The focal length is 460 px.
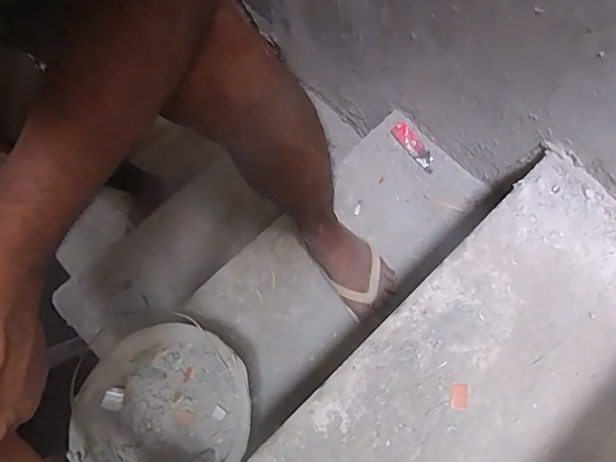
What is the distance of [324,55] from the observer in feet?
3.157

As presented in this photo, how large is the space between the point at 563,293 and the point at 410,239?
0.314 meters

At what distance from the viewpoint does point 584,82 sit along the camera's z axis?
0.488 metres

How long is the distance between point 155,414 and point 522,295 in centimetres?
51.1

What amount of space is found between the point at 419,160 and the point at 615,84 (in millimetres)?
415

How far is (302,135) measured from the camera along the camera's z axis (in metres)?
0.458

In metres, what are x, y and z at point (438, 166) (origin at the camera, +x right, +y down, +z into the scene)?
(0.251, -0.120, 0.850)

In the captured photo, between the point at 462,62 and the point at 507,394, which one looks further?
the point at 462,62

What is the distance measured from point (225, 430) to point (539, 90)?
1.938 ft

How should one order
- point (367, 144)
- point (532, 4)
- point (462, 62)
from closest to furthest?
point (532, 4) → point (462, 62) → point (367, 144)

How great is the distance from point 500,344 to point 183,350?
446 mm

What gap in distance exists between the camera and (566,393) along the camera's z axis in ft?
1.683

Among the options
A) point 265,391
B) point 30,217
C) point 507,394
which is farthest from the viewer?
point 265,391

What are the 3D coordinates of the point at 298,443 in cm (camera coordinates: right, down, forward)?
(-0.7, 24.6, 52.7)

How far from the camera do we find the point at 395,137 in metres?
0.869

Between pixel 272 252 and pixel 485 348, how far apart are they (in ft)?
1.381

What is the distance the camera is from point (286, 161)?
0.461 m

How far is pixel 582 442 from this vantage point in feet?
1.583

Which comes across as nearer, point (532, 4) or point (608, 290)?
point (532, 4)

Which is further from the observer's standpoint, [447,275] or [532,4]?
[447,275]

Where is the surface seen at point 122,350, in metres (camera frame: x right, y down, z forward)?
(-0.254, 0.169, 0.671)

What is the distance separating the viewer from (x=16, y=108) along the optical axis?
68.2 cm

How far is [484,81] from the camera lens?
0.623 metres
